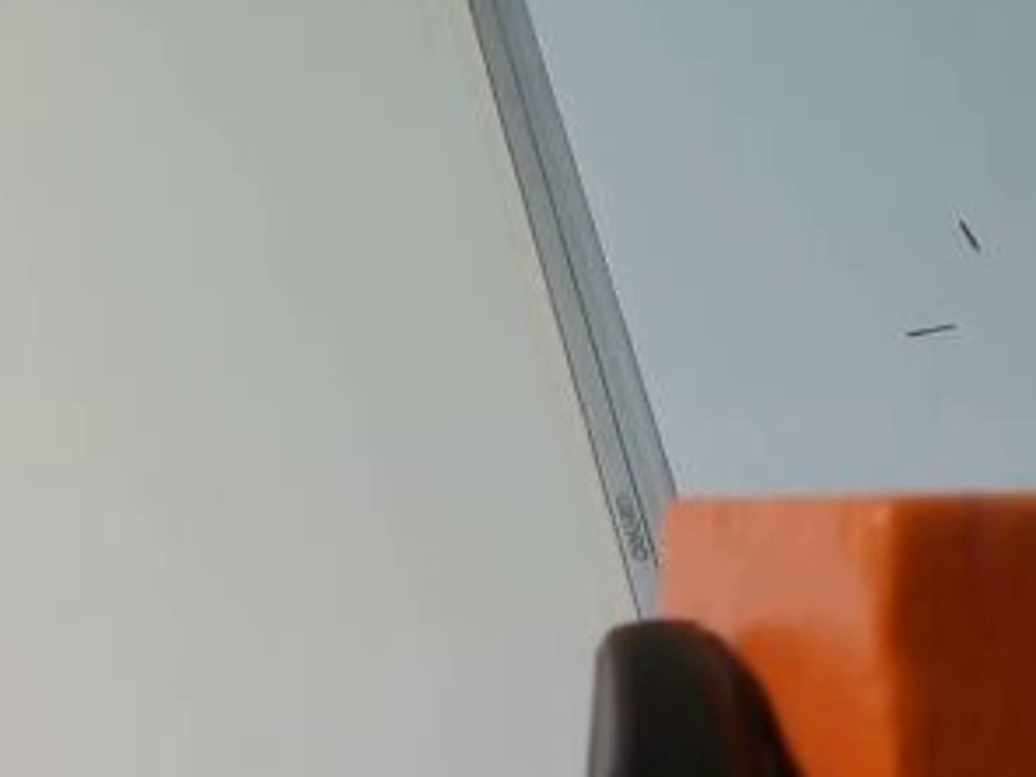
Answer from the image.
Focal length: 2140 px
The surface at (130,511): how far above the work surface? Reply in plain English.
It's 0.0 cm up.

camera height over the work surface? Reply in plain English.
The camera is at 45.2 cm.

